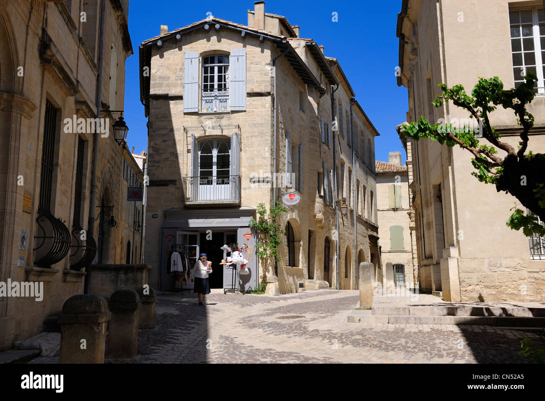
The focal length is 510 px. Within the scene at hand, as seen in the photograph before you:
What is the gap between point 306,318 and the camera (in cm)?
1013

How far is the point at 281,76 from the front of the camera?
1967 centimetres

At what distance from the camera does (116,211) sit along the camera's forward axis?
13695 millimetres

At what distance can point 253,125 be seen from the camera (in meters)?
18.3

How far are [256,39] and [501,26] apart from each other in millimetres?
10344

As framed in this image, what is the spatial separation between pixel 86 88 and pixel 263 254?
8599mm

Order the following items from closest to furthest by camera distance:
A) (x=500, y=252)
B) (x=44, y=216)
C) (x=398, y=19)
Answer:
(x=44, y=216) < (x=500, y=252) < (x=398, y=19)

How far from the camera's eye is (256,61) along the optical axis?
1880 cm

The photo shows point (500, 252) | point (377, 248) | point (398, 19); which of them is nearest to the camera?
point (500, 252)

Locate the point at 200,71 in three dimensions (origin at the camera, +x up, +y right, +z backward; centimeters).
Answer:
(478, -268, -1898)

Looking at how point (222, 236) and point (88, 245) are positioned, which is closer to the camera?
point (88, 245)

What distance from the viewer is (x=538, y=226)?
14.6 ft

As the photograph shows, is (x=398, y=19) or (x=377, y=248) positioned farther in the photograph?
(x=377, y=248)

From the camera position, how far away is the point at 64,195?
348 inches

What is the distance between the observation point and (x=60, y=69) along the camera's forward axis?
797cm

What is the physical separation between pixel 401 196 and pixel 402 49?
20.0 metres

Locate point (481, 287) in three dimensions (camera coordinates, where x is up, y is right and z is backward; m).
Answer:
(-1.65, 3.96, -9.70)

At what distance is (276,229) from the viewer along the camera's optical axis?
1775cm

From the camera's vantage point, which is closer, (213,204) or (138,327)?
(138,327)

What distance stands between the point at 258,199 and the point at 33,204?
1101 cm

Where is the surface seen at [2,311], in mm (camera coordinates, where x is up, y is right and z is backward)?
(-1309, -3189, -6047)

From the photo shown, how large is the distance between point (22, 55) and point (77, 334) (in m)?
4.14

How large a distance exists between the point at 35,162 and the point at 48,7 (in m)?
2.41
